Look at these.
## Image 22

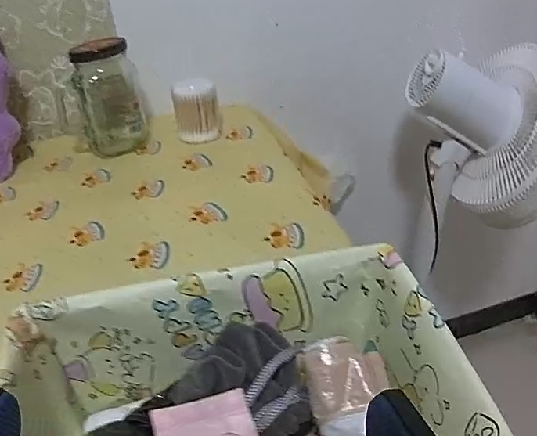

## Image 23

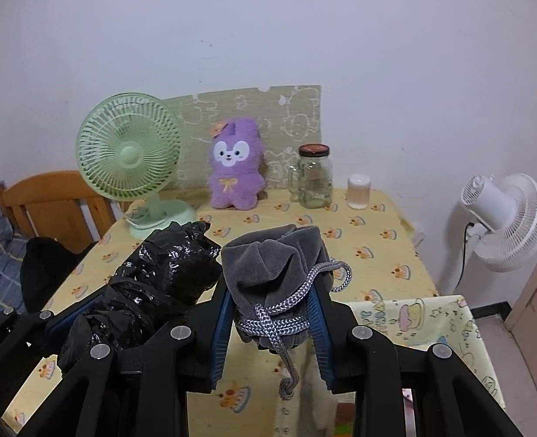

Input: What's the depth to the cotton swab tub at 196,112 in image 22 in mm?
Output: About 581 mm.
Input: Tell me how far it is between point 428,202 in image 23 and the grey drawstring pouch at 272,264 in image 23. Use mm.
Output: About 783 mm.
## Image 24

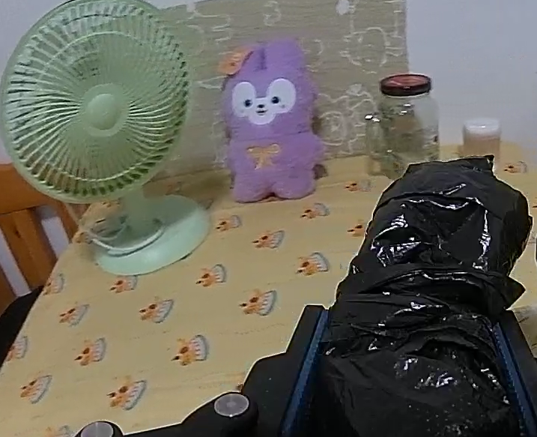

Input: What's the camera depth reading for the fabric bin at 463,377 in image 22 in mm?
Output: About 174 mm.
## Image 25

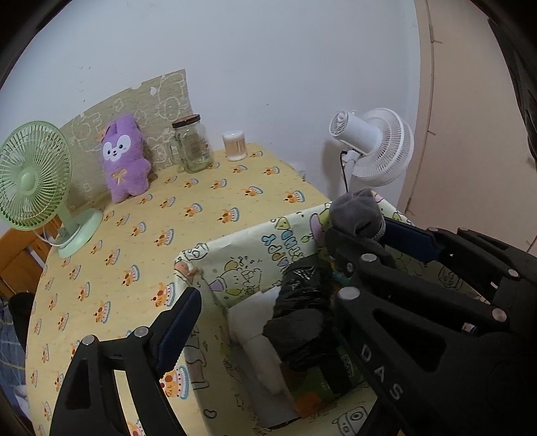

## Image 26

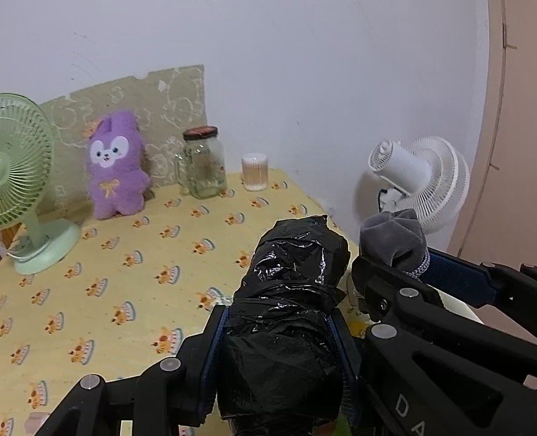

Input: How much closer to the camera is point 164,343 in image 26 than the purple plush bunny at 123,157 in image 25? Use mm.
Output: 117 mm.
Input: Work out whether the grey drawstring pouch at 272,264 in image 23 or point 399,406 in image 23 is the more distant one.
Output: The grey drawstring pouch at 272,264 in image 23.
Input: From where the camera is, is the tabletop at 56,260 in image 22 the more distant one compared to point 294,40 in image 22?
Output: No.
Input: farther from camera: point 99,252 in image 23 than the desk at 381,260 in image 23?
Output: Yes.
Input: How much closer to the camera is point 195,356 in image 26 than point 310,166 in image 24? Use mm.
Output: 562 mm.
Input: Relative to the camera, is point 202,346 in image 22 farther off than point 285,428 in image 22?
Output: Yes.
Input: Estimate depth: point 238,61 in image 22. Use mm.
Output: About 681 mm.
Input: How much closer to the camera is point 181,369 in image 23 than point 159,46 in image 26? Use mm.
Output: 415 mm.
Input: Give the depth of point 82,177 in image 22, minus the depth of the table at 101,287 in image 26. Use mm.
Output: 194 mm.
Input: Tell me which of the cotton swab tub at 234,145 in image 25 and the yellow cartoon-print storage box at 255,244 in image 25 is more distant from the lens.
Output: The cotton swab tub.
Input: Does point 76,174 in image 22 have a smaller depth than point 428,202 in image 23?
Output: Yes.
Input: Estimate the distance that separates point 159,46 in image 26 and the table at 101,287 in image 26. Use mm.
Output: About 493 mm.
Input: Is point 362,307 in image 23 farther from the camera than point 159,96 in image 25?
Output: No.
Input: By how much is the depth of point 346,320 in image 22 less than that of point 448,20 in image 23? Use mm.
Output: 186 mm.
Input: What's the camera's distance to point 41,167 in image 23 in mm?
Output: About 763 mm.
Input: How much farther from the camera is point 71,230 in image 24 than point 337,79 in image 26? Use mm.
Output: 136 mm.
